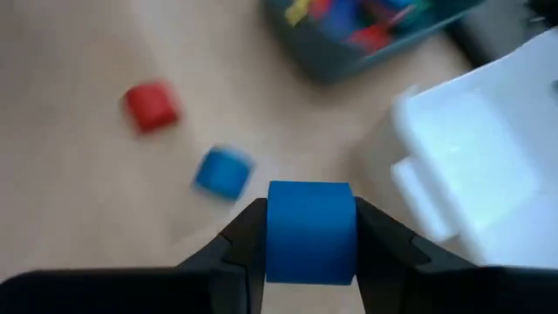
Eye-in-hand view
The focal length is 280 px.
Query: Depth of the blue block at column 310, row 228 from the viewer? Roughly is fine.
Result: 9 cm.
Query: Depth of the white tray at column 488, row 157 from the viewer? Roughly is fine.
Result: 28 cm.
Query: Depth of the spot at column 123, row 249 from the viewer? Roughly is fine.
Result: 19 cm.
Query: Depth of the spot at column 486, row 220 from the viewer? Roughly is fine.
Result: 25 cm.
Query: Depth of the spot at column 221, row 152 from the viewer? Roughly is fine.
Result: 21 cm.
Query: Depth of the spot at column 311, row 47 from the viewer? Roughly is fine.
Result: 22 cm.
